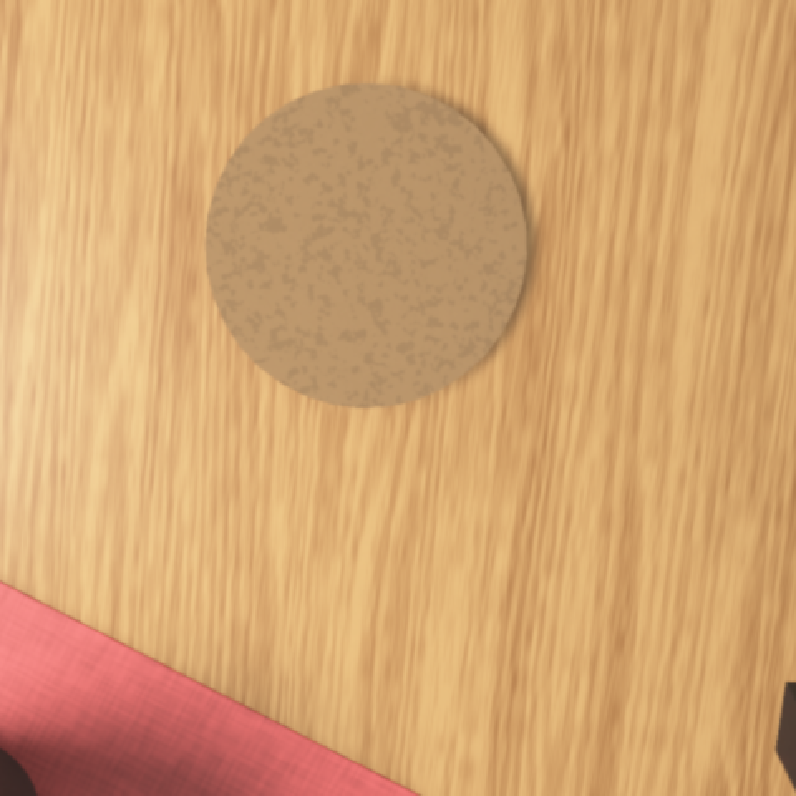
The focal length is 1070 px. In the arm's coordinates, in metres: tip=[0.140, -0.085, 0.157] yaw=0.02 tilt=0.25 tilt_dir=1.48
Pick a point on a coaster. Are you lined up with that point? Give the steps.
Coaster: pixel (365, 246)
Where the gripper would land: (345, 424)
Gap right in the picture ~ 0.007 m
Gap up in the picture ~ 0.056 m
Picture right, in the arm's axes = (cos(yaw), sin(yaw)) = (cos(0.02), sin(0.02)) = (1.000, 0.020)
Picture up, in the arm's axes = (-sin(yaw), cos(yaw)) = (-0.020, 1.000)
Move = gap right * picture right + gap up * picture up = 0.007 * (1.000, 0.020) + 0.056 * (-0.020, 1.000) = (0.006, 0.056) m
Target = tip + move = (0.140, -0.085) + (0.006, 0.056) = (0.146, -0.029) m
Length of the move = sqrt(0.006**2 + 0.056**2) = 0.056 m
Lined up (within 0.02 m)? 0.056 >= 0.02, so no
